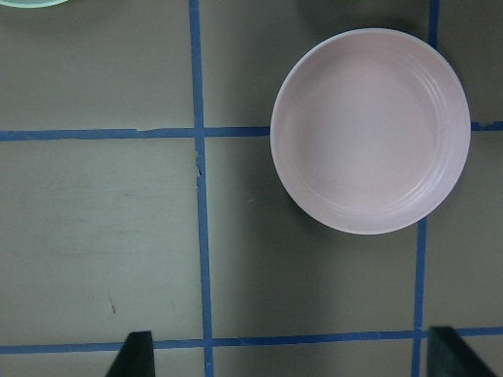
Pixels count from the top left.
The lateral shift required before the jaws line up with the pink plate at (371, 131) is 10.9 cm to the right.
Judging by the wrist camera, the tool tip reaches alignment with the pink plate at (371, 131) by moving up.
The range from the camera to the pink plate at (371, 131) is 46.9 cm.
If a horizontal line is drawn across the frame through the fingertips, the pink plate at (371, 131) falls above it.
